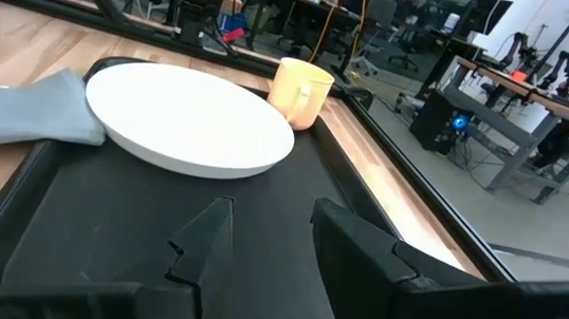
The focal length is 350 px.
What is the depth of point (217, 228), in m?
0.081
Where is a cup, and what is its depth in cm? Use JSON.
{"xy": [303, 81], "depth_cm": 50.6}
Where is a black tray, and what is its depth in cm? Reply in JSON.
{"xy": [88, 207], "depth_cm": 28.1}
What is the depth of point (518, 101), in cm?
299.0
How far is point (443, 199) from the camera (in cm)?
47.2
